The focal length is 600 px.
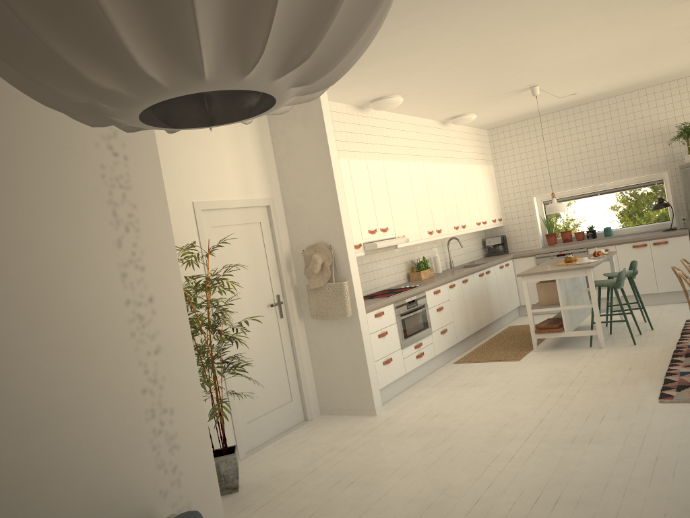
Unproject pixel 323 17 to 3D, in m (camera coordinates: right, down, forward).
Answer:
(-0.02, -0.22, 0.56)

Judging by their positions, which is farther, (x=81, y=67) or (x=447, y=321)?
(x=447, y=321)

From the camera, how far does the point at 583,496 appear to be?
3.11 meters

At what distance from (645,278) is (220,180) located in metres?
5.92

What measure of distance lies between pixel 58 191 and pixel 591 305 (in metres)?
5.54

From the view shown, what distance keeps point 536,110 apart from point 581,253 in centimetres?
209

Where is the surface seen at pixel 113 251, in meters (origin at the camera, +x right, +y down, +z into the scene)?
(-0.76, -0.01, 1.96)

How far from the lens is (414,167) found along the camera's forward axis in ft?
23.2

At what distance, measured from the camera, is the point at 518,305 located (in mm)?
8801

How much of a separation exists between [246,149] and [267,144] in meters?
0.30

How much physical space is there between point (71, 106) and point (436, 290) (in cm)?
614

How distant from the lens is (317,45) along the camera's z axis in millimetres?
573

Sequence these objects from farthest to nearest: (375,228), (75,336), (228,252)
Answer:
(375,228) > (228,252) > (75,336)

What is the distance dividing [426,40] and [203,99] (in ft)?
12.9

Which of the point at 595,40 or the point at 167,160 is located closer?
the point at 167,160

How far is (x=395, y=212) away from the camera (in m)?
6.54

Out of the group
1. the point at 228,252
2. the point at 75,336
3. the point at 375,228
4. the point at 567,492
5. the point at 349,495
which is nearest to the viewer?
the point at 75,336

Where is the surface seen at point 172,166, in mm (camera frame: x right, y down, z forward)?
(-1290, -661, 4478)

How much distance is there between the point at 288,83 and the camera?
63 cm

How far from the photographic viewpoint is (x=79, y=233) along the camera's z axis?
1868mm

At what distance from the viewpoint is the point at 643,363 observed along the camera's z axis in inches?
209

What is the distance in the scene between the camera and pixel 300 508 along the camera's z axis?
3574mm

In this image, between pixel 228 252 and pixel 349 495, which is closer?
pixel 349 495
